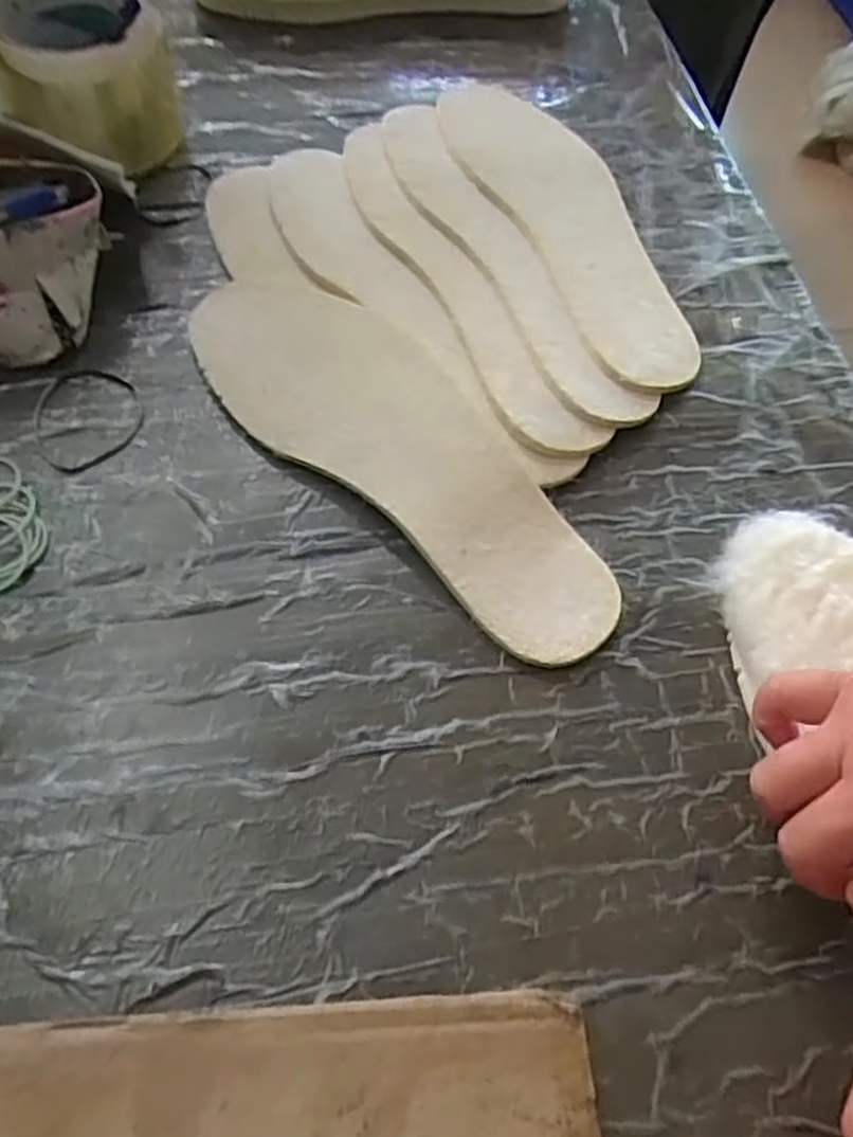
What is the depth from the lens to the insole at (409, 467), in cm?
40.3
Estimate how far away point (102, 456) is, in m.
0.412
